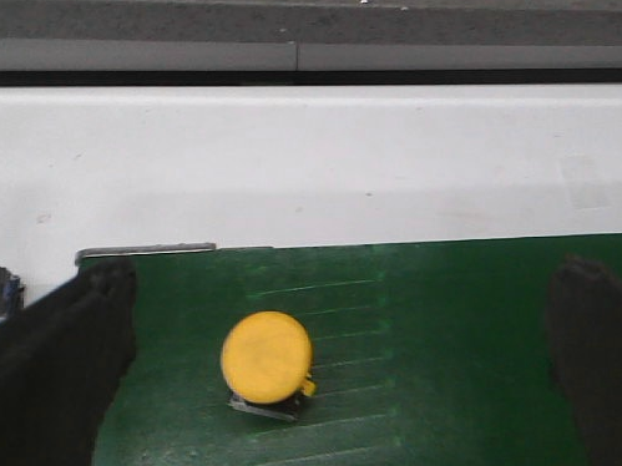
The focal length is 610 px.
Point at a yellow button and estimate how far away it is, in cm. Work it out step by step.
Pixel: (266, 356)
Edges: (266, 312), (266, 403)
Size in the image = 403 - 312 = 91 px
True size ≈ 3.9 cm
Depth = focal length × true size / size in the image = 610 × 3.9 / 91 = 26.1 cm
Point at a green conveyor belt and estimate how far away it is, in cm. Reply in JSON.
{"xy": [438, 394], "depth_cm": 32.7}
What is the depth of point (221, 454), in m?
0.30
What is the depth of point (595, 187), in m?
0.48
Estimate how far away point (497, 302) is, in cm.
35.5
